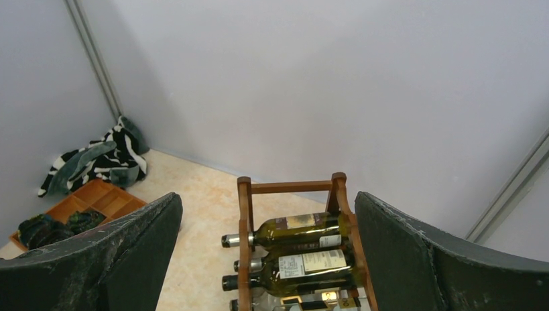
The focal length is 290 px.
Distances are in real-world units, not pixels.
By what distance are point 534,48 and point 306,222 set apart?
1.709 feet

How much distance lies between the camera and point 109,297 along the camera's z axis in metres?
0.082

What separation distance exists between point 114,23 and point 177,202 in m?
0.899

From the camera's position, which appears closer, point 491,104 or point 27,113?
point 491,104

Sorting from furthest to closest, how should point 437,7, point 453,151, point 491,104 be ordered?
point 453,151, point 491,104, point 437,7

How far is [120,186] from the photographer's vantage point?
920 millimetres

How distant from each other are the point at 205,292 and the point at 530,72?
0.817 metres

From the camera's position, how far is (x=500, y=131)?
60.3 cm

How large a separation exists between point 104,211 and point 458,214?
3.248 feet

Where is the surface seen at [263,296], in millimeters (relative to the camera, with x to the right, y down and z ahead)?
(-21, 273, 557)

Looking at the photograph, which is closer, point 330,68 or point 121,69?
point 330,68

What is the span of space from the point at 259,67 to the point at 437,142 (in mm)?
466

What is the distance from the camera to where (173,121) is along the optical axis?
38.83 inches

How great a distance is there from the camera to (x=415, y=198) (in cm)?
79.6

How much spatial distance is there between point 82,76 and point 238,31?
0.572 meters

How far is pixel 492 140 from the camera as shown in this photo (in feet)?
2.032

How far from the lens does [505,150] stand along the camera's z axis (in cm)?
62.1

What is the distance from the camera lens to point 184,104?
921 millimetres

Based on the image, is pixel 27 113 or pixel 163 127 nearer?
pixel 27 113

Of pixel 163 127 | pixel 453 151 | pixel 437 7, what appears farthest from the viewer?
pixel 163 127

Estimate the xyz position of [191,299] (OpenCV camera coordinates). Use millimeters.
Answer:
(-197, 342, 681)

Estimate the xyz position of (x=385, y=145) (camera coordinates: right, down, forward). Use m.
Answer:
(0.282, -0.026, 0.731)

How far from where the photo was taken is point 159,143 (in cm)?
109.4
